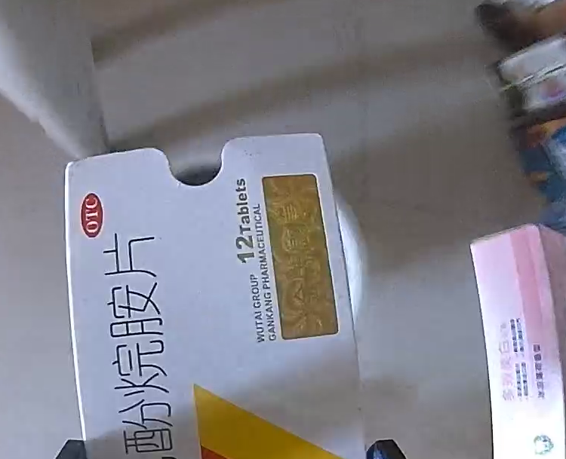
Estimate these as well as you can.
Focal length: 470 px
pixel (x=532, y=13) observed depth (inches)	33.0
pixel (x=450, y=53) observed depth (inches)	30.7
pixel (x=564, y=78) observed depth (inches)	25.5
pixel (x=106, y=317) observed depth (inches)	4.3
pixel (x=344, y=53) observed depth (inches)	28.2
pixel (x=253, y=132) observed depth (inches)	26.2
